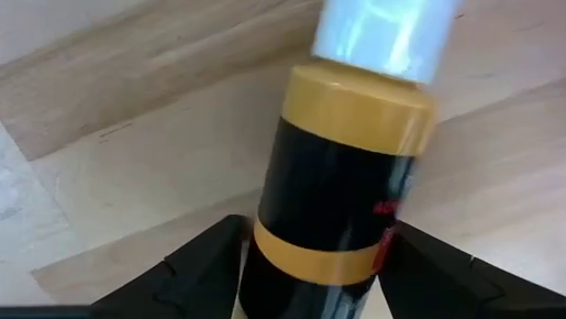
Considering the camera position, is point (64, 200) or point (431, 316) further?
point (64, 200)

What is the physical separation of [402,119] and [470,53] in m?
0.042

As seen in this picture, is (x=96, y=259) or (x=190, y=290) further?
(x=96, y=259)

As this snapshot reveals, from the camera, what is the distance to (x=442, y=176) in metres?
0.109

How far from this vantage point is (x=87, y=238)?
10.6 centimetres

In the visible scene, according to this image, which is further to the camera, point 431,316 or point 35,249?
point 35,249

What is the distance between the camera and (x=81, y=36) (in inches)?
3.44

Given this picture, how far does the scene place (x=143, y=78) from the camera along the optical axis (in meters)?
0.092

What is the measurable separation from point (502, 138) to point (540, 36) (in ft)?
0.094

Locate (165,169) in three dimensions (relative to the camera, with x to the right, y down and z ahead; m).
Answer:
(-0.033, 0.003, 0.101)

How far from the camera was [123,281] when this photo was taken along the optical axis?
0.112 meters

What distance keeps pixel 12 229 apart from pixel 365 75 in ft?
0.352

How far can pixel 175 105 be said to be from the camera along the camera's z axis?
3.73 inches

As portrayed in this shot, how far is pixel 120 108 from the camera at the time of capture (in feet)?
0.308

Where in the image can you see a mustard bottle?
[332,206]

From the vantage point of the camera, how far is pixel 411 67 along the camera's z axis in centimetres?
7.5

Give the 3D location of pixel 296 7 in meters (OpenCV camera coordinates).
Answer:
(0.003, -0.038, 0.089)

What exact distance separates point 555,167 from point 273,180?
0.304ft
